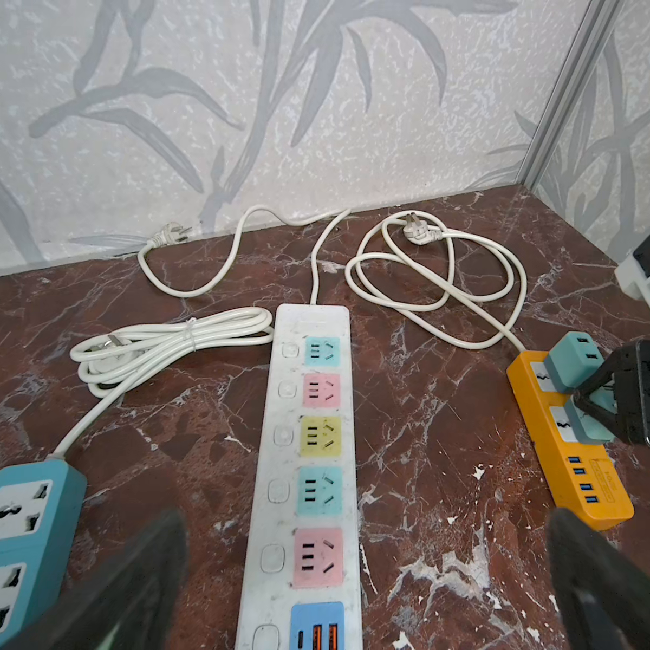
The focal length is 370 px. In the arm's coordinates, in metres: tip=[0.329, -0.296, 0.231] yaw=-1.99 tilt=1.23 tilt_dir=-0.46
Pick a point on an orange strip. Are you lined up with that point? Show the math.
Orange strip: at (574, 450)
Spot straight below the gripper: (323, 629)
Offset right in the image ≈ 0.218 m
Offset up in the image ≈ 0.120 m
Image right, in the arm's axes = (cos(yaw), sin(yaw)) = (cos(-1.99), sin(-1.99)) = (-0.407, -0.913)
Image up, in the arm's axes = (-sin(yaw), cos(yaw)) = (0.913, -0.407)
Move = offset right × image right + offset up × image up = 0.218 × (-0.407, -0.913) + 0.120 × (0.913, -0.407) = (0.021, -0.248) m
Target = tip + move = (0.329, -0.296) + (0.021, -0.248) = (0.350, -0.544) m
Distance to move = √(0.021² + (-0.248)²) = 0.249 m
Lined up (within 0.02 m)? 0.249 ≥ 0.02, so no
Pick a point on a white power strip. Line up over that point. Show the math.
White power strip: at (315, 450)
Spot straight below the gripper: (323, 629)
Offset right in the image ≈ -0.014 m
Offset up in the image ≈ 0.111 m
Image right, in the arm's axes = (cos(yaw), sin(yaw)) = (cos(-1.99), sin(-1.99)) = (-0.407, -0.913)
Image up, in the arm's axes = (-sin(yaw), cos(yaw)) = (0.913, -0.407)
Move = offset right × image right + offset up × image up = -0.014 × (-0.407, -0.913) + 0.111 × (0.913, -0.407) = (0.107, -0.032) m
Target = tip + move = (0.329, -0.296) + (0.107, -0.032) = (0.436, -0.328) m
Distance to move = √(0.107² + (-0.032)²) = 0.112 m
Lined up to begin with (within 0.02 m)? 0.112 ≥ 0.02, so no
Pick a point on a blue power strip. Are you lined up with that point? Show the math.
Blue power strip: at (11, 540)
Spot straight below the gripper: (323, 629)
Offset right in the image ≈ -0.210 m
Offset up in the image ≈ 0.043 m
Image right, in the arm's axes = (cos(yaw), sin(yaw)) = (cos(-1.99), sin(-1.99)) = (-0.407, -0.913)
Image up, in the arm's axes = (-sin(yaw), cos(yaw)) = (0.913, -0.407)
Move = offset right × image right + offset up × image up = -0.210 × (-0.407, -0.913) + 0.043 × (0.913, -0.407) = (0.125, 0.174) m
Target = tip + move = (0.329, -0.296) + (0.125, 0.174) = (0.454, -0.122) m
Distance to move = √(0.125² + 0.174²) = 0.214 m
Lined up (within 0.02 m)? 0.214 ≥ 0.02, so no
